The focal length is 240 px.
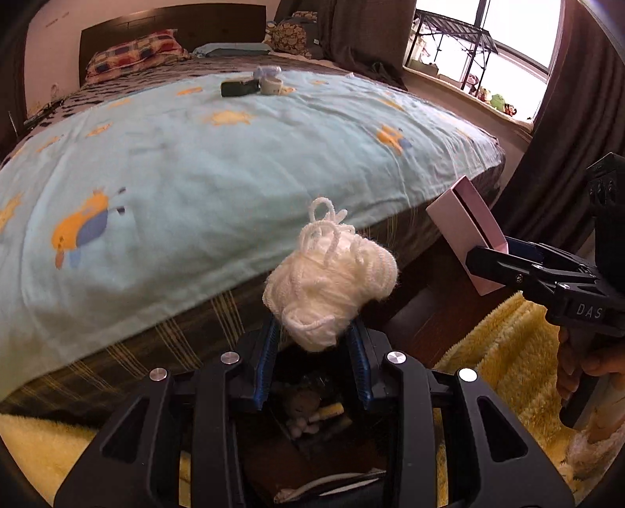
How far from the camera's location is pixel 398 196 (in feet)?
0.686

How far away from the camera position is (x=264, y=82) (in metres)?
0.302

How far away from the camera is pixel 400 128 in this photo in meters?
0.261

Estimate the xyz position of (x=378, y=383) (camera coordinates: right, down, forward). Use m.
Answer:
(0.020, 0.039, 0.063)

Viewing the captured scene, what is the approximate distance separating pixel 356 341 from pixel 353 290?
0.061ft

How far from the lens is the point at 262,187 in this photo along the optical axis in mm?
147

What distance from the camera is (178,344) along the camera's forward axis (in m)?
0.128

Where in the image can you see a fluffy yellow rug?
(498, 352)

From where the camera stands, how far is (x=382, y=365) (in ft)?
0.226

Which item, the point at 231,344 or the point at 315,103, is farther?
the point at 315,103

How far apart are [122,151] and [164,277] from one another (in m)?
0.143

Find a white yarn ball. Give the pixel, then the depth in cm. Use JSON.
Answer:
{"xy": [329, 281], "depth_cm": 8.3}

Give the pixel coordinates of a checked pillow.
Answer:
(136,52)

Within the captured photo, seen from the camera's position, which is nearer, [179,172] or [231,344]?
[179,172]

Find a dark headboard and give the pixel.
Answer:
(172, 23)

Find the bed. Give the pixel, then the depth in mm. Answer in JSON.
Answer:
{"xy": [219, 162], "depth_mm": 152}

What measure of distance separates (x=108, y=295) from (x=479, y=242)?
216 millimetres

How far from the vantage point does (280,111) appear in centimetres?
24.8

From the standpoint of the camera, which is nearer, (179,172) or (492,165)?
(179,172)

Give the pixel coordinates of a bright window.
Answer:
[523,25]

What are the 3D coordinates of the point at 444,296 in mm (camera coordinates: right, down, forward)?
(474, 154, 777)

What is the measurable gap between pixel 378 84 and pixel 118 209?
3.281 ft

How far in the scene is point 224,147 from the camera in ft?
0.552
